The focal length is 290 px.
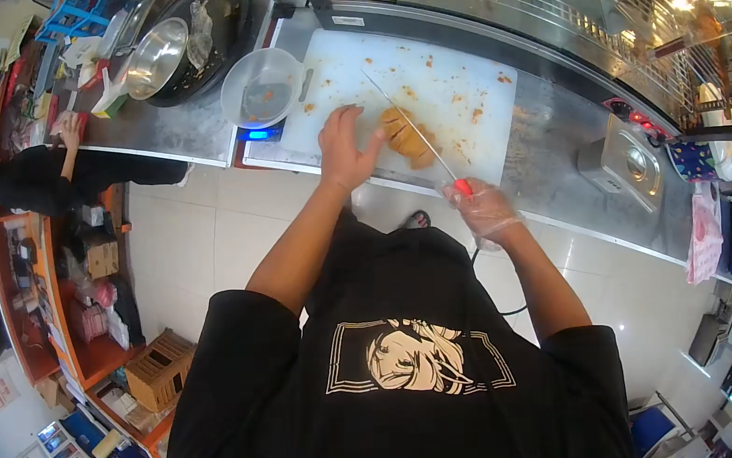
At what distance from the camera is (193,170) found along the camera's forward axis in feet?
4.720

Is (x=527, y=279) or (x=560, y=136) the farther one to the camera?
(x=560, y=136)

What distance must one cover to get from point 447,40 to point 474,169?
27.7 cm

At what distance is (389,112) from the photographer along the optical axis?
1.656 feet

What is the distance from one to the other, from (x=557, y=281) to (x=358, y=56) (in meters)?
0.541

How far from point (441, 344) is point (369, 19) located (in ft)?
1.917

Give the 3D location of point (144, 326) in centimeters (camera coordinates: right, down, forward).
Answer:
(-177.4, 77.0, 170.6)

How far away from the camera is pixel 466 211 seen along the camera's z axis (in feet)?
1.388

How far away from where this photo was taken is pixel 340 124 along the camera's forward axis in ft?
1.477

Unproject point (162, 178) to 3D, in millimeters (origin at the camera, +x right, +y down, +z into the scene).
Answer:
(-1106, -279, 1268)

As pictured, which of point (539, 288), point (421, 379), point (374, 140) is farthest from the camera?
point (374, 140)

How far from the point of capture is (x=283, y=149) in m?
0.564

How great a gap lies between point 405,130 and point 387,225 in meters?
0.925

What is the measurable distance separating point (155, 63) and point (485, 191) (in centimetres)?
80.8

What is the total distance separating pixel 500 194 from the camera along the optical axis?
0.407 m

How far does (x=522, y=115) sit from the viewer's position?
0.490m

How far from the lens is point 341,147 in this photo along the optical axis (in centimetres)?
44.7

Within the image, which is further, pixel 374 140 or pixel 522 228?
pixel 374 140

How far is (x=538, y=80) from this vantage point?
0.473 m

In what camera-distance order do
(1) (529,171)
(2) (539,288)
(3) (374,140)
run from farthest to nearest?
(1) (529,171), (3) (374,140), (2) (539,288)

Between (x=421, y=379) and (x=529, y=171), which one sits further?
(x=529, y=171)

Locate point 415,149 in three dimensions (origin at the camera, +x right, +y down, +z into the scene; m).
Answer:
(0.090, -0.145, 0.509)

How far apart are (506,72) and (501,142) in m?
0.155
